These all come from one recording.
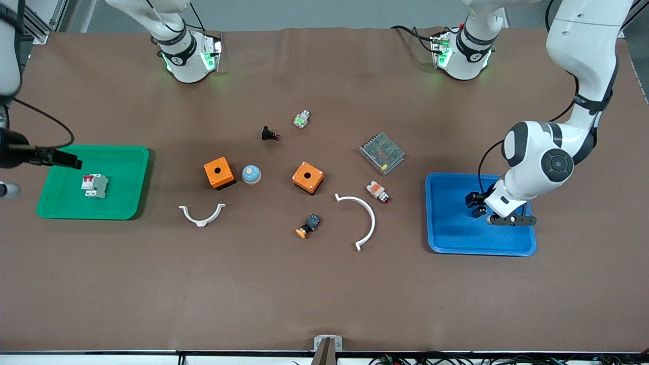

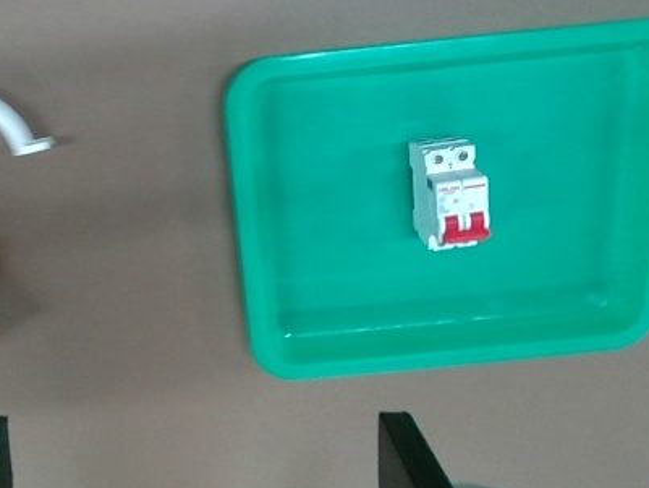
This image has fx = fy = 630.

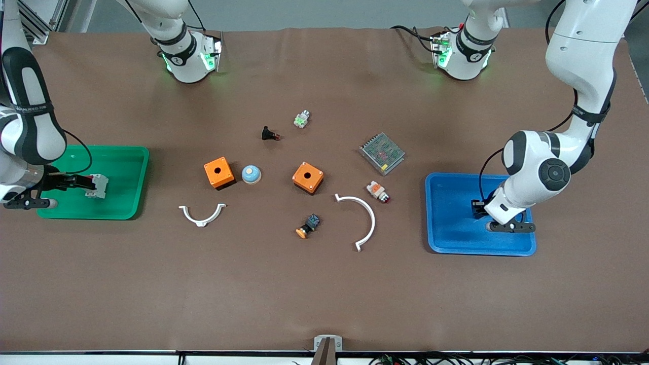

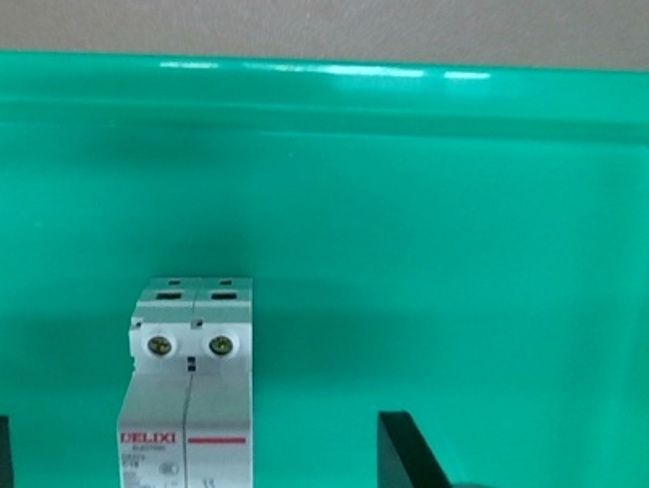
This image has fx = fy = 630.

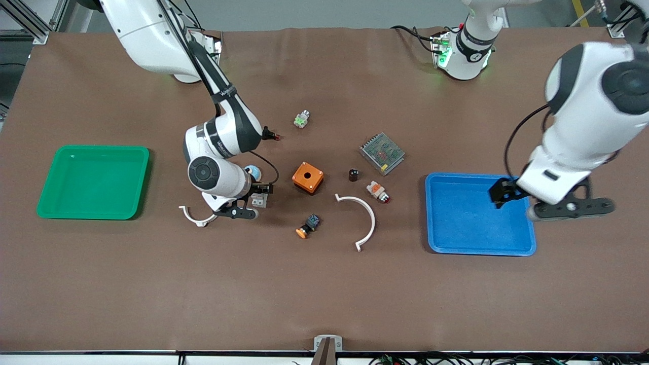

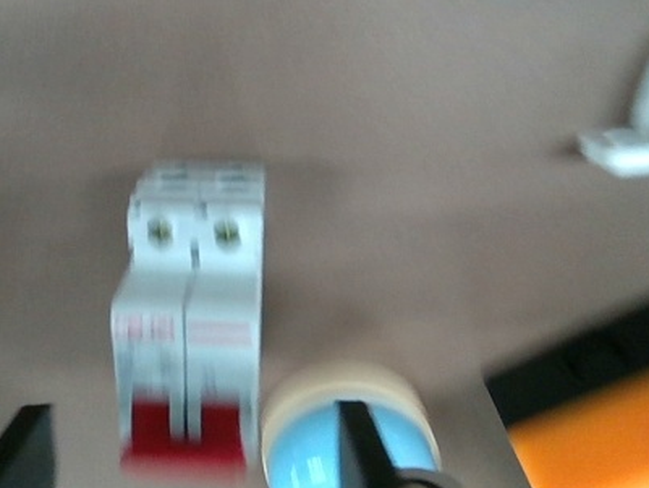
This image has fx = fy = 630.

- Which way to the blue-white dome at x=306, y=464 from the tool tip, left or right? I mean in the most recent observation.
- For alignment with the blue-white dome at x=306, y=464, the direction of travel is right.
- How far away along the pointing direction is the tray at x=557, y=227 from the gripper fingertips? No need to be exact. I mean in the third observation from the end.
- Ignoring sideways offset, the tray at x=557, y=227 is ahead of the fingertips along the approach axis by 2 inches.
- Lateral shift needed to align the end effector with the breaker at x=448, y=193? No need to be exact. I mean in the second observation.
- The TCP must translate sideways to align with the breaker at x=448, y=193, by 6 inches right.
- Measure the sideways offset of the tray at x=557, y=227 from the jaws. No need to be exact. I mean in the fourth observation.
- Relative to the jaws, the side-to-side position of the tray at x=557, y=227 is 5 inches right.
